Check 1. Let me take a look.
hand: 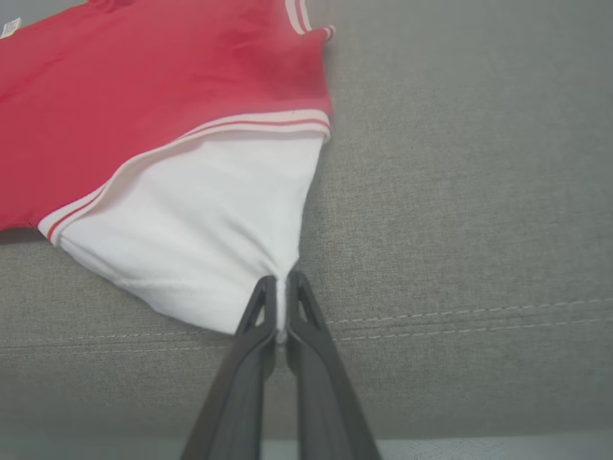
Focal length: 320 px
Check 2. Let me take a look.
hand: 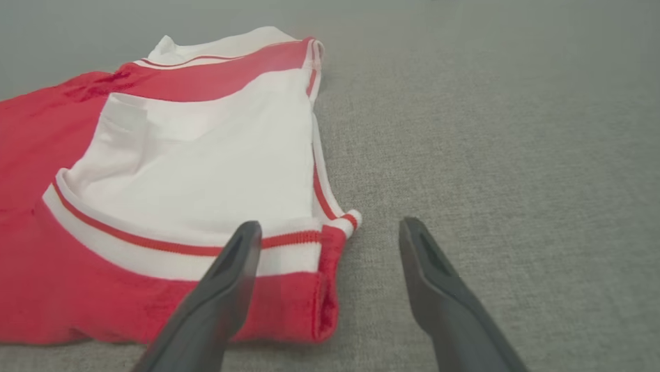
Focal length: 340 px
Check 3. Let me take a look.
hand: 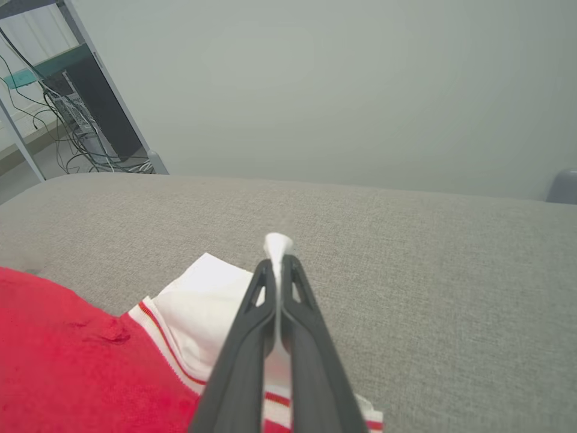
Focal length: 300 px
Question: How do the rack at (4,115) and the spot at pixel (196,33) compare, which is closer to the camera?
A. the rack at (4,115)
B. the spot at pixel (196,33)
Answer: B. the spot at pixel (196,33)

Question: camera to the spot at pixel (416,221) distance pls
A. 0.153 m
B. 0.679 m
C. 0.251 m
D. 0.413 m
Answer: C. 0.251 m

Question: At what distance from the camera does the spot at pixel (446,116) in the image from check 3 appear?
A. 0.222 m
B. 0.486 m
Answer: B. 0.486 m

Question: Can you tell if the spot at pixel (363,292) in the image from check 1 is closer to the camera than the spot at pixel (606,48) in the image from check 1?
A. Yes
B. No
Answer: A. Yes

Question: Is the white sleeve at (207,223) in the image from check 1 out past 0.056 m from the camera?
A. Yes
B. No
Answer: A. Yes

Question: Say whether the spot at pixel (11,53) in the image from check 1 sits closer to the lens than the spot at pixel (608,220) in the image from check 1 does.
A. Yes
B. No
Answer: B. No

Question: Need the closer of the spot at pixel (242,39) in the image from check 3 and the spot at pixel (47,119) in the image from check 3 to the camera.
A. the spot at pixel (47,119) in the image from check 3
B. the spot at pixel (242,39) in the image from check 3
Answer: B. the spot at pixel (242,39) in the image from check 3

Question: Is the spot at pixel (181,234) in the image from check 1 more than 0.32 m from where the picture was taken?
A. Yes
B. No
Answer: B. No

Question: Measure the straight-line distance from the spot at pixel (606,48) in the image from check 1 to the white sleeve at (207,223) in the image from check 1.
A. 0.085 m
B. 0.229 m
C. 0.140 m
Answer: B. 0.229 m

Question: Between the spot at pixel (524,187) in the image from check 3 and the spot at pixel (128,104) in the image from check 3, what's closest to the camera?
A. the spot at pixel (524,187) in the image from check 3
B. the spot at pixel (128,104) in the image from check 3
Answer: A. the spot at pixel (524,187) in the image from check 3

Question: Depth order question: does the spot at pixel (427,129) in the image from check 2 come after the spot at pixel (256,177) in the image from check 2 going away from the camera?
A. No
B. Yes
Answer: B. Yes

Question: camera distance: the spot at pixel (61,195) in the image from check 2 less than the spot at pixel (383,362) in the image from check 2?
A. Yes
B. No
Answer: B. No

